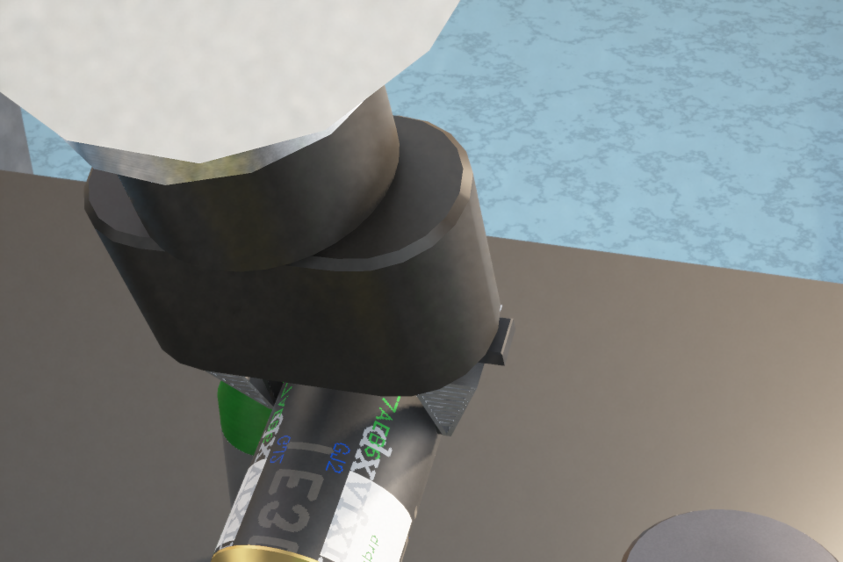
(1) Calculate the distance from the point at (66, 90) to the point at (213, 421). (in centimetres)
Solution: 48.5 cm
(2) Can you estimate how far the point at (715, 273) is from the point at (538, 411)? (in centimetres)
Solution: 17.4 cm
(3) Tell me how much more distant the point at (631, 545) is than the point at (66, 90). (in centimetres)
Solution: 22.8 cm
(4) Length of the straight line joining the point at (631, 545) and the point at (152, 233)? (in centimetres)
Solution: 20.8 cm
